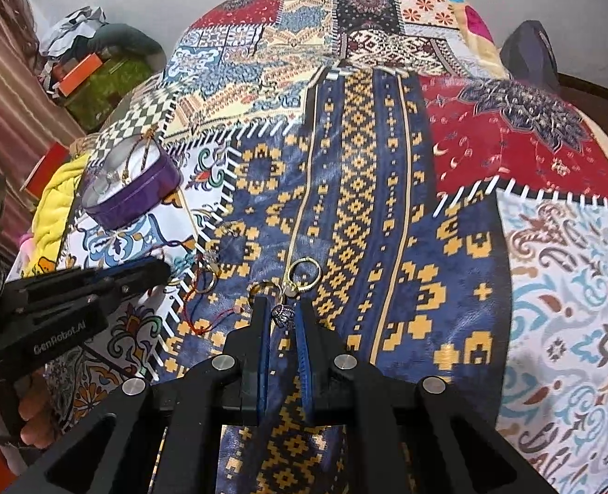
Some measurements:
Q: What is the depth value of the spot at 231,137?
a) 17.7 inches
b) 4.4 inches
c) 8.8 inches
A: c
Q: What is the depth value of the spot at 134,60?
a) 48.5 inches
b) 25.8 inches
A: a
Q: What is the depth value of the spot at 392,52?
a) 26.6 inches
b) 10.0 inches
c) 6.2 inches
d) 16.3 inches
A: d
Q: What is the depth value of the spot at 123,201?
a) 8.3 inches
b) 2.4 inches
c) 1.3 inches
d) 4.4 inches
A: a
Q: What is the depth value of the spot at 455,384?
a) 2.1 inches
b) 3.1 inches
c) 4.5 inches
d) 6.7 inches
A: b
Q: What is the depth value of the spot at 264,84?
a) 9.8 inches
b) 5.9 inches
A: a
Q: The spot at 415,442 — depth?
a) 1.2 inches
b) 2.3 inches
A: b
